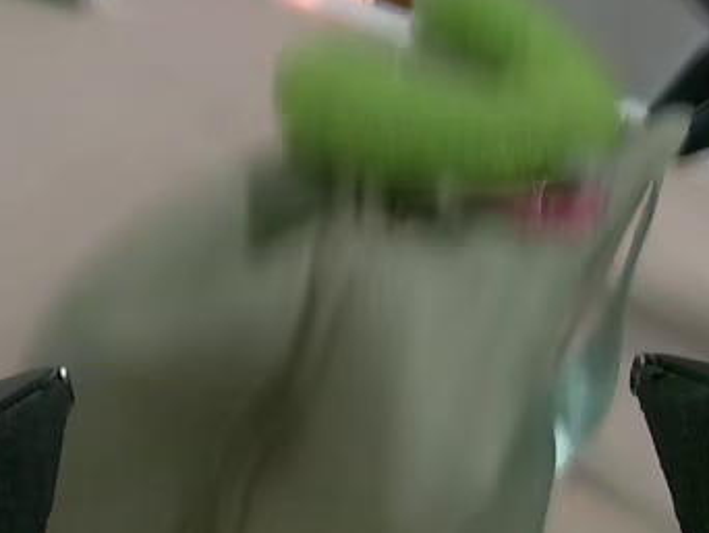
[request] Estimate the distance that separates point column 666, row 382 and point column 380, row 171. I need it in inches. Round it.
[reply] 3 inches.
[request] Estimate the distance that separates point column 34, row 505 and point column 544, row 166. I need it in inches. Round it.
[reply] 5 inches.
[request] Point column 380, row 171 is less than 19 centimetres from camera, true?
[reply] Yes.
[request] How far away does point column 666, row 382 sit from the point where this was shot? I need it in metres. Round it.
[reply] 0.10 metres.
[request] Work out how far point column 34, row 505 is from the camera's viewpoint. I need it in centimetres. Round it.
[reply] 8 centimetres.
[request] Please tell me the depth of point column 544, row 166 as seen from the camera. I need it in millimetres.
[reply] 164 millimetres.
